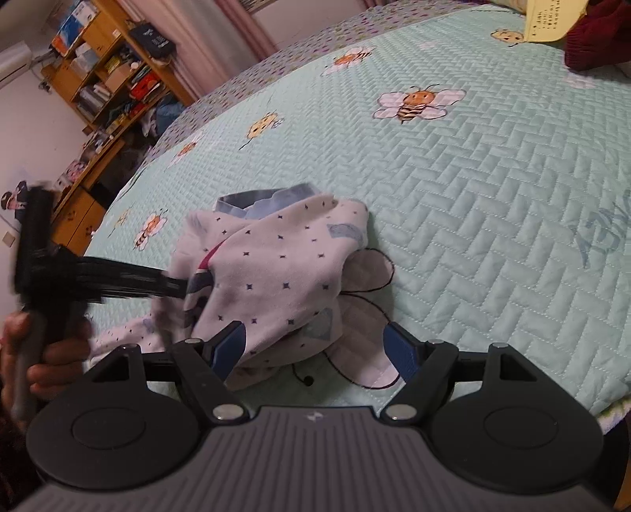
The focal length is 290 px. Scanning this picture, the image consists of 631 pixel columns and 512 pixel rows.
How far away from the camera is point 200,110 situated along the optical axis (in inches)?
49.50

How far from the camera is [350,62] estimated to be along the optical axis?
2.014 ft

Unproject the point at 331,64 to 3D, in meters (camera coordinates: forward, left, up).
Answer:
(0.670, -0.039, 0.524)

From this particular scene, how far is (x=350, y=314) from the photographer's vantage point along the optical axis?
225 millimetres

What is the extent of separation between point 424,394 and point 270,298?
0.122 m

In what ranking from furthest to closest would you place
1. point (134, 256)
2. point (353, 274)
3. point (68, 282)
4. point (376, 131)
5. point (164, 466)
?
1. point (134, 256)
2. point (376, 131)
3. point (353, 274)
4. point (68, 282)
5. point (164, 466)

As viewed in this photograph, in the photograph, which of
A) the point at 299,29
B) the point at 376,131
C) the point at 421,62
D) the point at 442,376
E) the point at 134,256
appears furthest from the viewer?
the point at 299,29

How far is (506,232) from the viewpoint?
0.190m

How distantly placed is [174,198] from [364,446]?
26.82 inches

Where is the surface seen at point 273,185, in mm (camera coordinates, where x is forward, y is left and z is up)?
(403, 60, 102)

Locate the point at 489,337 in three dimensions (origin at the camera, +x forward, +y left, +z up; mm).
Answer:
(161, -111, -51)

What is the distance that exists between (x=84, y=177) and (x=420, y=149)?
2.052 m

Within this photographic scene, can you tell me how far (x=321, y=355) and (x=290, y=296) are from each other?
2.81 inches

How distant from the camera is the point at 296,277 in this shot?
0.174 meters

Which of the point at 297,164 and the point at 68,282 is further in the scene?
the point at 297,164

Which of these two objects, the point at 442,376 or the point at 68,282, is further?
the point at 68,282

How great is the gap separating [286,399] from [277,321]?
8.5cm

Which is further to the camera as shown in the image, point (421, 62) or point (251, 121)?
point (251, 121)

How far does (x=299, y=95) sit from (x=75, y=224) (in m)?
1.597

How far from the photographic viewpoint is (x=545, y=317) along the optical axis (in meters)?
0.144

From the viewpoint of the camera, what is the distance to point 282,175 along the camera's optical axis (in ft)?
1.341

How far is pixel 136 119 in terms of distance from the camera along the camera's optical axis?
191.3 cm

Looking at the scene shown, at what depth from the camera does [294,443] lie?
4.8 centimetres
